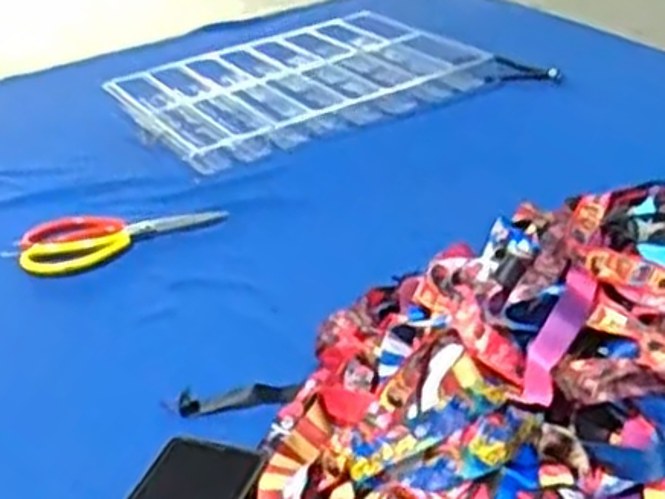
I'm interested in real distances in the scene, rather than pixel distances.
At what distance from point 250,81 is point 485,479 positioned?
965 millimetres

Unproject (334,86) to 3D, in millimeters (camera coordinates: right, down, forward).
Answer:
(3, -225, 1466)

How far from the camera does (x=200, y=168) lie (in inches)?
49.34

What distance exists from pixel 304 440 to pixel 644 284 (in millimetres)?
252

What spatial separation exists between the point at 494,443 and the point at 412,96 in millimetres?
830

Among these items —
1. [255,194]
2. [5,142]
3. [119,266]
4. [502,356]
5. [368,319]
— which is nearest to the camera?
[502,356]

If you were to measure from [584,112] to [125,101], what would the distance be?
61.5 cm

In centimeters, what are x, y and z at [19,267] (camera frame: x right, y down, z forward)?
(-32.2, 1.9, 108.0)

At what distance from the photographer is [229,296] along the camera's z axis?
3.255 ft

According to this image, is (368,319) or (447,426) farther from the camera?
(368,319)

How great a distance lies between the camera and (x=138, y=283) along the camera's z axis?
40.45 inches

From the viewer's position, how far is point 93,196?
122.6 cm

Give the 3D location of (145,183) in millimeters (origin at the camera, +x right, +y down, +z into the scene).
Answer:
(-219, -77, 1239)

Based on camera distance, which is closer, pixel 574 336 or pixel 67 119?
pixel 574 336

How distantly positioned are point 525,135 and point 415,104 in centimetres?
14.9

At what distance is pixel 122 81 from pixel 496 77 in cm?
52.4

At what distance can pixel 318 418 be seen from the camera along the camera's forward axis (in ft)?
2.423

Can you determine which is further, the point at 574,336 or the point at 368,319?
the point at 368,319

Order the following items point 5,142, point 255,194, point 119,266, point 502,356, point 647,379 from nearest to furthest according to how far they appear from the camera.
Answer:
1. point 647,379
2. point 502,356
3. point 119,266
4. point 255,194
5. point 5,142

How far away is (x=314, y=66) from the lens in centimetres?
150.0

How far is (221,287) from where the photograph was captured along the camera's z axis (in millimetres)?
1013

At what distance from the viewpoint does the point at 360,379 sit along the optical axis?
77.5 cm

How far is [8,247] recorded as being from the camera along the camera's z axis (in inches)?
44.16
